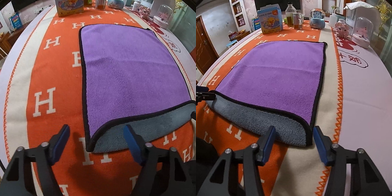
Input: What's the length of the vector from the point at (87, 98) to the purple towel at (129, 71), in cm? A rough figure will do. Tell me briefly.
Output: I'd say 10 cm.
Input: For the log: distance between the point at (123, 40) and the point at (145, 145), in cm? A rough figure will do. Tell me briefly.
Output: Estimated: 24 cm.
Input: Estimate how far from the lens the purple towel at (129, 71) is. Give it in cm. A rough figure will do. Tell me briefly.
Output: It's 17 cm away.
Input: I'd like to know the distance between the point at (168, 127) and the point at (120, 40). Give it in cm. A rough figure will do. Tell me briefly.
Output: That's roughly 23 cm.
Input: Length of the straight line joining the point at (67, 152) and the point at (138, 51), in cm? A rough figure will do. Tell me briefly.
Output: Around 27 cm, point to point.
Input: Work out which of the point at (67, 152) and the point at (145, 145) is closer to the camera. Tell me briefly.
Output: The point at (145, 145).
